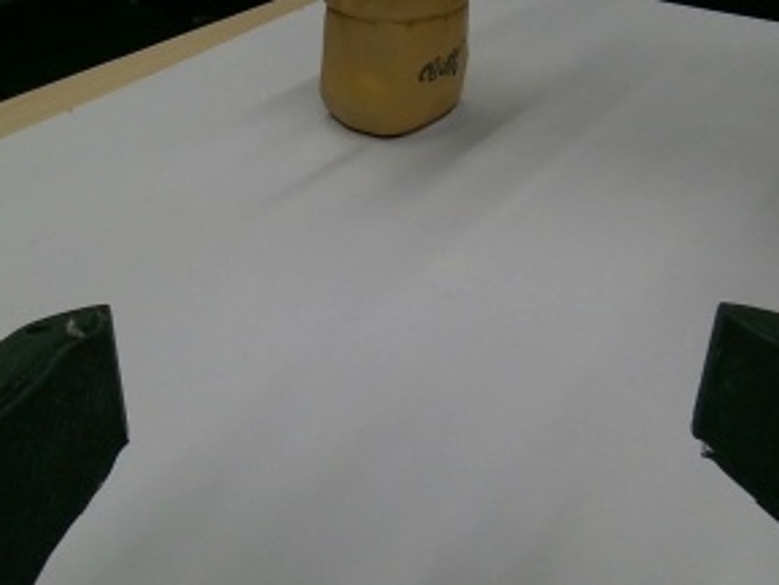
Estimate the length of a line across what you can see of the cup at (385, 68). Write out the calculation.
Actual size ~ 7.7 cm
Edge pixels: (322, 68), (464, 68)
Apparent size = 464 - 322 = 142 px
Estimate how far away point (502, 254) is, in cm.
24.6
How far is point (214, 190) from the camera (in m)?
0.286
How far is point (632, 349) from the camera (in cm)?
20.7
